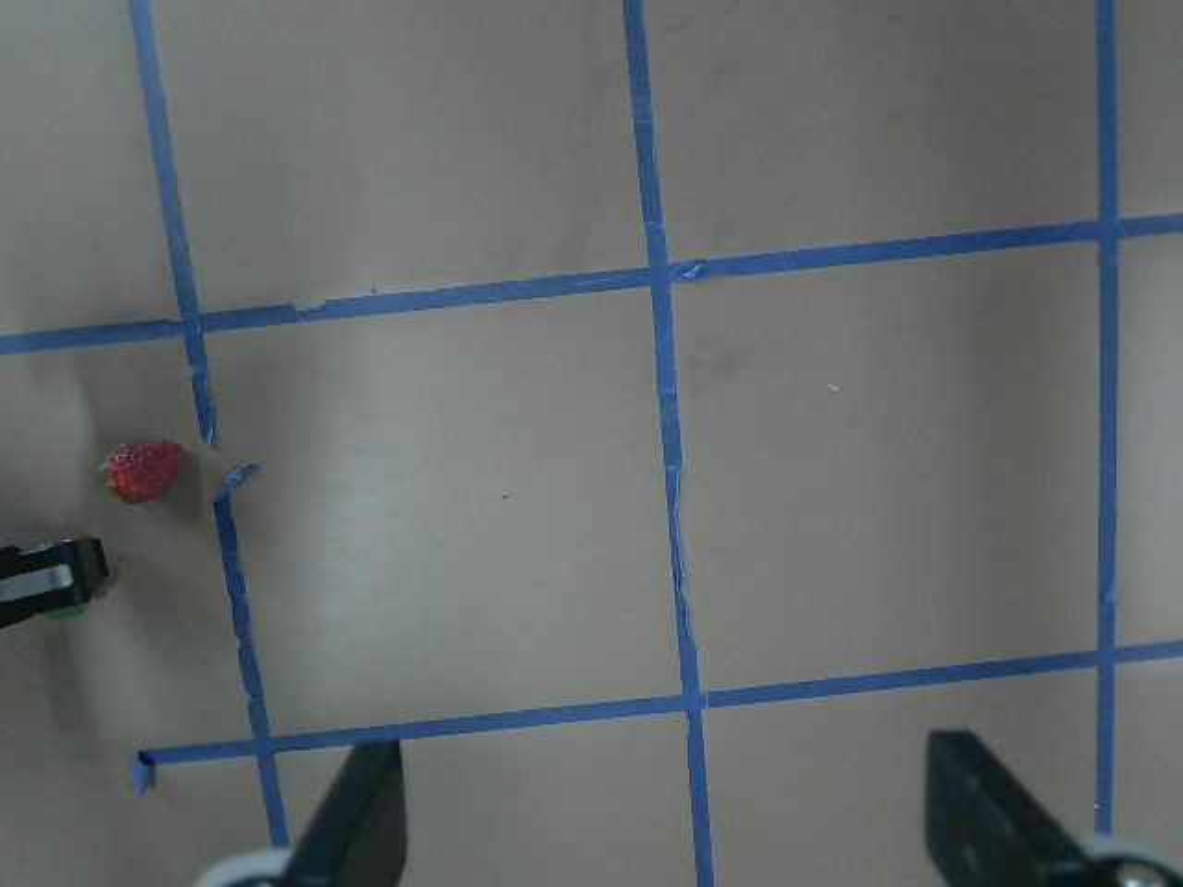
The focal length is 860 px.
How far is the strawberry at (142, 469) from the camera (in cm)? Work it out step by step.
True size ~ 3.2 cm
Edges: (142, 440), (142, 501)
Size in pixels = 501 - 440 = 61 px
Depth = focal length * true size / size in pixels = 860 * 3.2 / 61 = 45.1 cm
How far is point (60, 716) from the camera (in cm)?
47.9
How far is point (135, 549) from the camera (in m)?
0.46
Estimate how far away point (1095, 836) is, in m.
0.51
